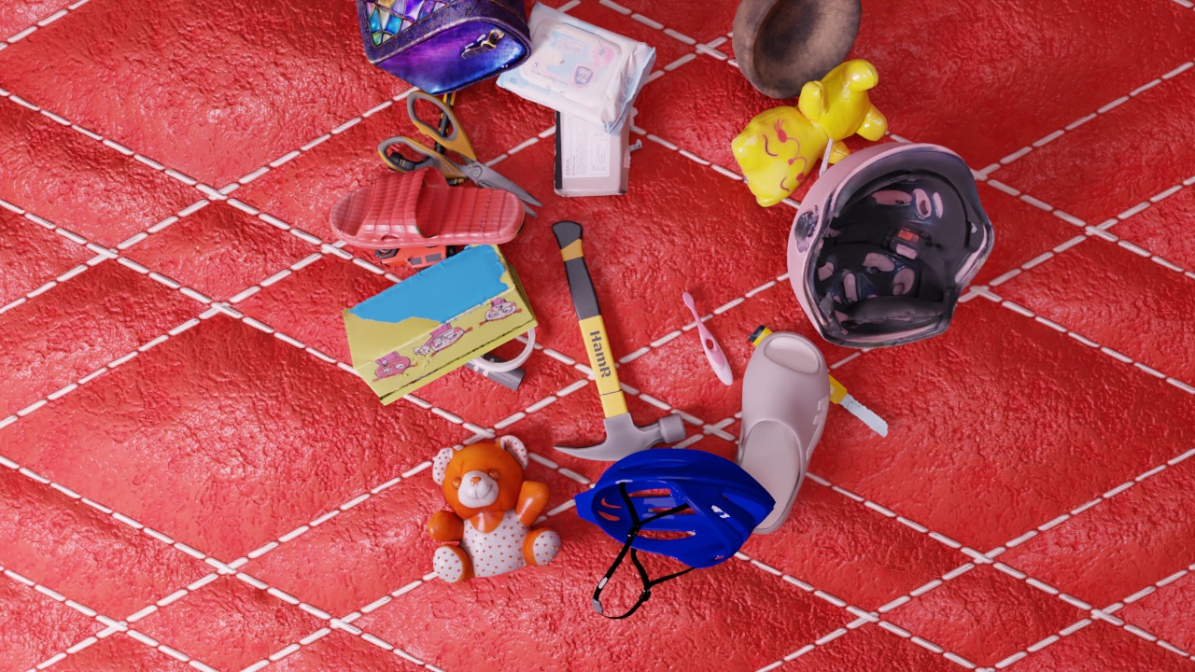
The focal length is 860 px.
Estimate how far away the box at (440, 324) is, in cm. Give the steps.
Opposite edges: (353, 366), (520, 281)
True span across the view ≈ 23.3 cm
Apparent span = sqrt((520 - 353)^2 + (366 - 281)^2) = 187 px
Distance from the camera = focal length * true span / apparent span = 860 * 23.3 / 187 = 107.2 cm
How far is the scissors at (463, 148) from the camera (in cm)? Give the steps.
Opposite edges: (378, 149), (541, 203)
True span across the view ≈ 22.2 cm
Apparent span = sqrt((541 - 378)^2 + (203 - 149)^2) = 172 px
Distance from the camera = focal length * true span / apparent span = 860 * 22.2 / 172 = 111.0 cm
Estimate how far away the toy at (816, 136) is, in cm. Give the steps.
Opposite edges: (738, 165), (878, 77)
True span across the view ≈ 20.6 cm
Apparent span = sqrt((878 - 738)^2 + (165 - 77)^2) = 165 px
Distance from the camera = focal length * true span / apparent span = 860 * 20.6 / 165 = 107.4 cm
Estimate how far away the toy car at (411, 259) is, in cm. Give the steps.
Opposite edges: (374, 255), (458, 249)
True span across the view ≈ 10.9 cm
Apparent span = sqrt((458 - 374)^2 + (255 - 249)^2) = 84 px
Distance from the camera = focal length * true span / apparent span = 860 * 10.9 / 84 = 111.6 cm
